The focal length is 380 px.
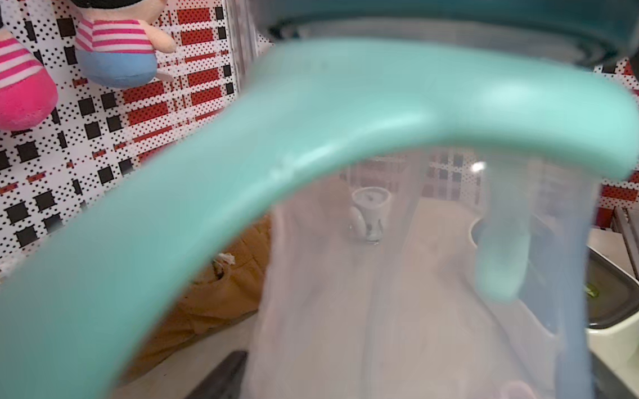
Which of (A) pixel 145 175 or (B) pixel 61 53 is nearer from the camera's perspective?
(A) pixel 145 175

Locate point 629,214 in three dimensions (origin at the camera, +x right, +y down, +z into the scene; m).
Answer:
(0.530, 0.028, 0.558)

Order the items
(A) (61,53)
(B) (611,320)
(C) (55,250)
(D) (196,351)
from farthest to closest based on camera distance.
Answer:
(A) (61,53) → (D) (196,351) → (B) (611,320) → (C) (55,250)

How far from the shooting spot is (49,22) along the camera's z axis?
54.8cm

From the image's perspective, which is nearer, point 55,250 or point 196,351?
point 55,250

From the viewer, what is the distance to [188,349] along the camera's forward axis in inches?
17.74

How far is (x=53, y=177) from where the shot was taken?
0.612 metres

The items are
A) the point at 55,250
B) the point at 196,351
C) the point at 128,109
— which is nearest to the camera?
the point at 55,250

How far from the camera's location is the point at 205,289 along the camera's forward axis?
0.377m

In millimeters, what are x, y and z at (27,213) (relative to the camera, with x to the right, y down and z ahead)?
(-366, 11, 600)

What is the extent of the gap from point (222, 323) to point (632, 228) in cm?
61.2

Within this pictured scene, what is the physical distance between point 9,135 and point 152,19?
21.1 cm

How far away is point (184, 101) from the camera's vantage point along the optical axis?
2.443ft

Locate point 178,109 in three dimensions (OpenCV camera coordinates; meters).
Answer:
(-0.241, -0.155, 0.738)

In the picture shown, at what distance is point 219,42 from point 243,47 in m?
0.047

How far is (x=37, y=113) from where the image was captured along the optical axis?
0.454 meters

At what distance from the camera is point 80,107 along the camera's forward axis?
612mm

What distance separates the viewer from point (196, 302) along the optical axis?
396 millimetres

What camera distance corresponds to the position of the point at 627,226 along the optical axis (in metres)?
0.528

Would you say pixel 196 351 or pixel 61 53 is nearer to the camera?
pixel 196 351

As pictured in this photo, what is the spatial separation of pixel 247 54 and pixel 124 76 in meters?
0.307

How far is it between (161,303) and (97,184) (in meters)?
0.680

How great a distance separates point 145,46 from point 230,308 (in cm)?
33.3
